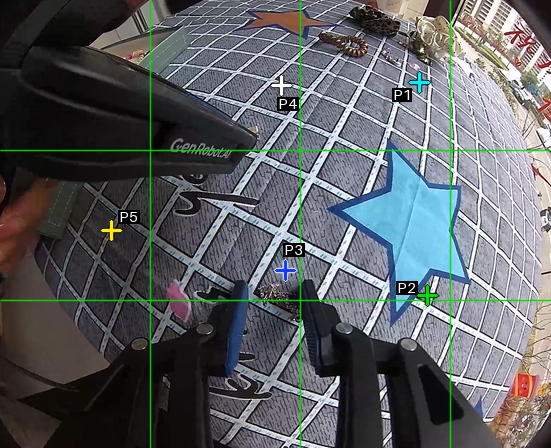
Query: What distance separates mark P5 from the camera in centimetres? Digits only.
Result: 14.0
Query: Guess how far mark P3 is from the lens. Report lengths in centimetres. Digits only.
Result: 13.2
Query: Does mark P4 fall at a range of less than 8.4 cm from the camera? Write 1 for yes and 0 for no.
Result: 0
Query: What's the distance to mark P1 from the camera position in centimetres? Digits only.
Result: 19.0
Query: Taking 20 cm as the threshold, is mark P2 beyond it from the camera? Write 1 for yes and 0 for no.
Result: 0
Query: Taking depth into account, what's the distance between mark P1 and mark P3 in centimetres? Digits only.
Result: 27.9
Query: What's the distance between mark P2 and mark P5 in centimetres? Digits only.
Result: 24.6
